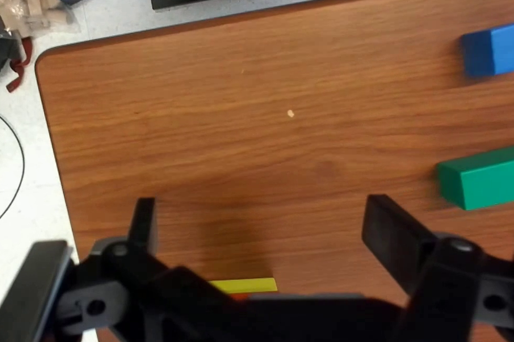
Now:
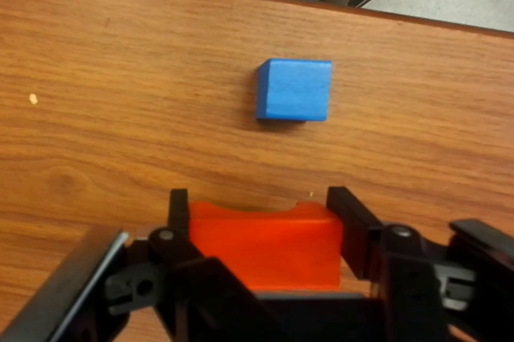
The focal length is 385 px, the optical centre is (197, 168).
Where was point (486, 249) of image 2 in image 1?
on the gripper
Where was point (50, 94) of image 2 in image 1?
[302, 106]
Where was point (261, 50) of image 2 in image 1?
[461, 22]
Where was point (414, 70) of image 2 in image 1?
out of view
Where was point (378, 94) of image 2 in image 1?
out of view
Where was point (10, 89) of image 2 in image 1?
[272, 112]
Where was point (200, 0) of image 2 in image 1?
[403, 0]
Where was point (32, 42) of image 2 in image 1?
[281, 73]
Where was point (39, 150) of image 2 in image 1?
[303, 149]
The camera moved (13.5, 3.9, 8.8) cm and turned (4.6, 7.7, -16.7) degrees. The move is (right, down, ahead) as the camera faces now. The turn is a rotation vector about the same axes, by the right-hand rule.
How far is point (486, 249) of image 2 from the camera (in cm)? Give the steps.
Match in image 1: it moves with the camera, so can't triangulate
Estimated depth ~ 11.1 cm
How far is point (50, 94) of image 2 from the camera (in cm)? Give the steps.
Match in image 1: (302, 106)
Lens distortion: small
Without the rotation = (302, 106) rotated by (-4.6, -7.7, 16.7) degrees = (257, 162)
Parallax in x = 257 - 50 = 207 px
Pixels from centre = 257 - 197 = 60 px
Depth = (focal length * move right - pixels from centre * move ahead) / parallax = (385 * 13.5 - 60 * 8.8) / 207 = (5197.5 - 528) / 207 = 4669.5 / 207 = 22.6 cm
